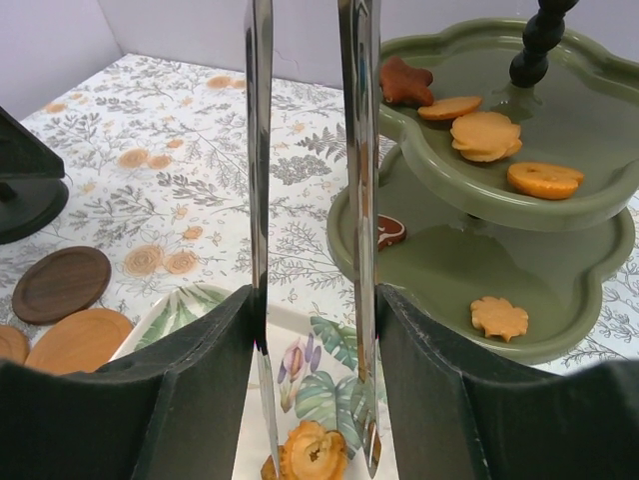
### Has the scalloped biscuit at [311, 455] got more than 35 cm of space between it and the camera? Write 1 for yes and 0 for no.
0

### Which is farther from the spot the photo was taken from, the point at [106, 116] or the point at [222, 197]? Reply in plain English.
The point at [106, 116] is the farther one.

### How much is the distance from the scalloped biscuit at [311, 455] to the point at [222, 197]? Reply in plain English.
About 29.3 cm, straight-line.

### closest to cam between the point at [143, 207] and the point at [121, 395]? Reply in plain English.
It's the point at [121, 395].

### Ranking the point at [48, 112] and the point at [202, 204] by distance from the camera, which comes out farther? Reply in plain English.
Looks like the point at [48, 112].

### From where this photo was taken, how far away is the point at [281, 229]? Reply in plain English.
Maybe 40.6 cm.

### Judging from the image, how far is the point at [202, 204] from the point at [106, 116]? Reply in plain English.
Approximately 27.5 cm.

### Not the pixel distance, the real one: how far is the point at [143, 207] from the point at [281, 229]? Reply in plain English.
Looks like 16.7 cm.

